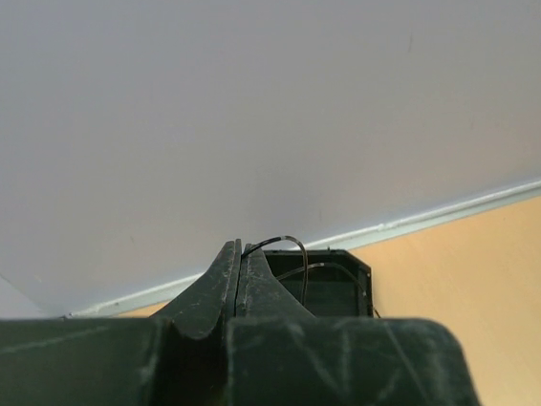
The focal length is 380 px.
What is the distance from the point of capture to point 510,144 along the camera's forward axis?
601 mm

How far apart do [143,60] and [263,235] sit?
343 millimetres

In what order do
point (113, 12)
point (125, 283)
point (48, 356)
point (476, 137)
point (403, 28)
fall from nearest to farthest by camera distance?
point (48, 356) → point (113, 12) → point (403, 28) → point (476, 137) → point (125, 283)

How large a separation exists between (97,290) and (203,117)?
15.66 inches

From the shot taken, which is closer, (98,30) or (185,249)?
(98,30)

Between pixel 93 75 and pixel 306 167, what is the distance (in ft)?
0.983

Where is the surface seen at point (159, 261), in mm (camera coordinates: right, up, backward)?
(-190, -99, -631)

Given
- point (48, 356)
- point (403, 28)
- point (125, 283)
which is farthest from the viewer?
point (125, 283)

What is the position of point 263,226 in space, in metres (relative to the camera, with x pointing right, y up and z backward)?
(-0.012, -0.040, -0.623)

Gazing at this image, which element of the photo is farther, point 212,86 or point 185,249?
point 185,249

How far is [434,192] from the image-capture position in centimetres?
64.9

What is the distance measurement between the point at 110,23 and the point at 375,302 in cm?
50.7

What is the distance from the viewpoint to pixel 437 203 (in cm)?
67.0

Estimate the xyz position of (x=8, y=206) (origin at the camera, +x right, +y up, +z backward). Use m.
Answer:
(-0.352, -0.005, -0.486)

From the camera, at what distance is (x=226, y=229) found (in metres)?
0.608

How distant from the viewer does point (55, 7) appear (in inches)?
13.43

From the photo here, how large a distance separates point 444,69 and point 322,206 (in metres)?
0.262

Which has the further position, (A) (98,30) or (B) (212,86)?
(B) (212,86)

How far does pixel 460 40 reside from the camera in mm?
455

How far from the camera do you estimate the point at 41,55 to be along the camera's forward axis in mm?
367

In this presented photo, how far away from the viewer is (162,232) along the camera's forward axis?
22.93 inches

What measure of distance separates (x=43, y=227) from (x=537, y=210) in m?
0.787

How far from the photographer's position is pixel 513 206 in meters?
0.653
